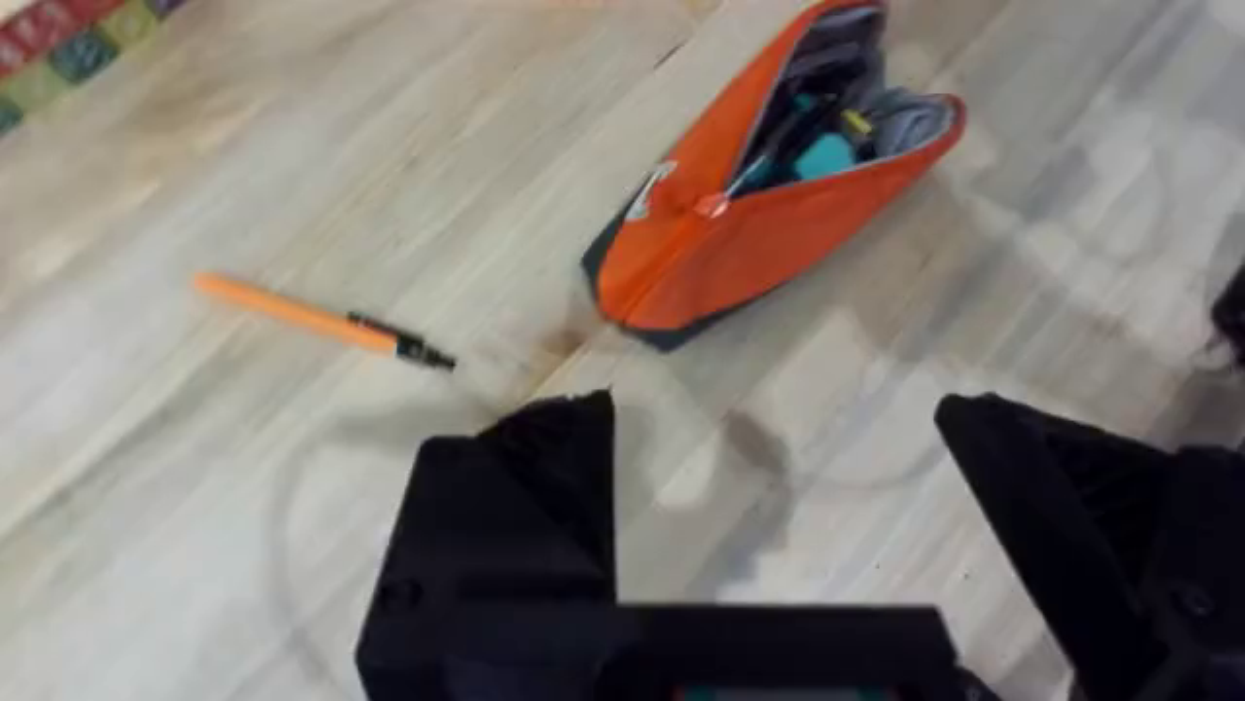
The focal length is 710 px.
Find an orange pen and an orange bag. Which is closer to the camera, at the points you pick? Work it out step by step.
Orange pen: pixel (356, 330), depth ~ 38.7 cm
Orange bag: pixel (711, 236), depth ~ 33.9 cm
Comparison: 33.9 < 38.7
Closer to the camera: orange bag
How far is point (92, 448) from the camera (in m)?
0.36
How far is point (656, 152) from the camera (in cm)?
43.9
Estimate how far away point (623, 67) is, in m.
0.45
